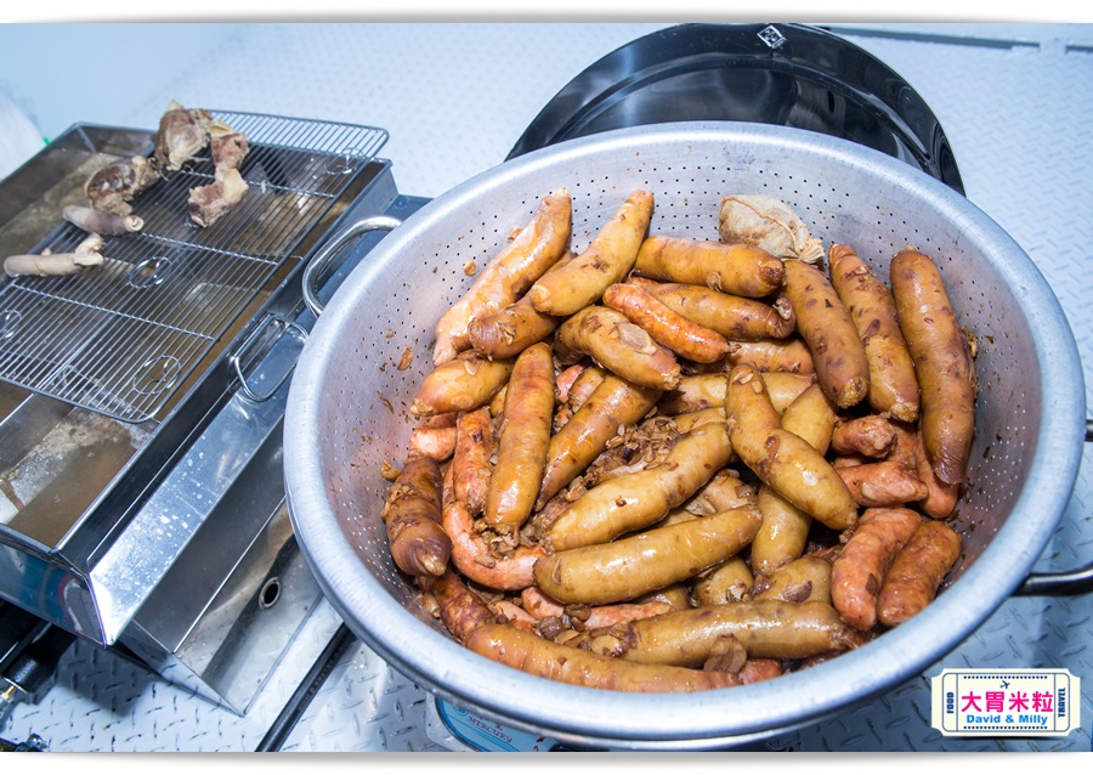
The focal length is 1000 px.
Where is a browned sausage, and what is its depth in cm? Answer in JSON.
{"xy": [585, 665], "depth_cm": 53.3}
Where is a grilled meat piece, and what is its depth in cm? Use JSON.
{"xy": [221, 176], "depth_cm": 88.5}
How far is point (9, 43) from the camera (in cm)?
99.7
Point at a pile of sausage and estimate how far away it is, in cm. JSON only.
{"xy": [684, 453], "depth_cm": 60.0}
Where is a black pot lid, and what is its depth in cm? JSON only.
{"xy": [748, 92], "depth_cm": 77.8}
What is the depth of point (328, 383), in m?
0.60
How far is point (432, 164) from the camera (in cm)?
113.3
